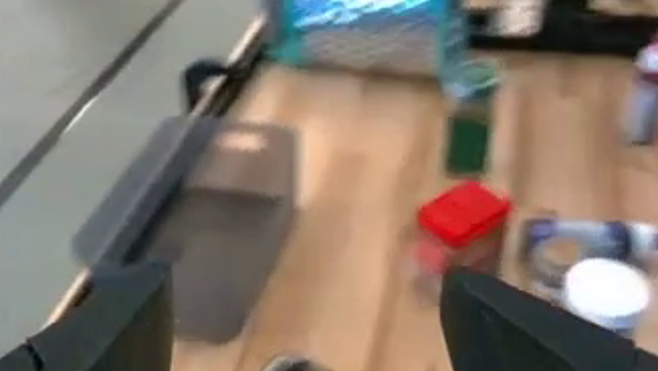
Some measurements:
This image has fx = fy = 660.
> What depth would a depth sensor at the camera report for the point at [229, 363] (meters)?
It's roughly 0.461m from the lens.
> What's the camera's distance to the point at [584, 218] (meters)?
Roughly 0.563m from the viewpoint.
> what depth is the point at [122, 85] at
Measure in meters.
About 2.038m from the camera.
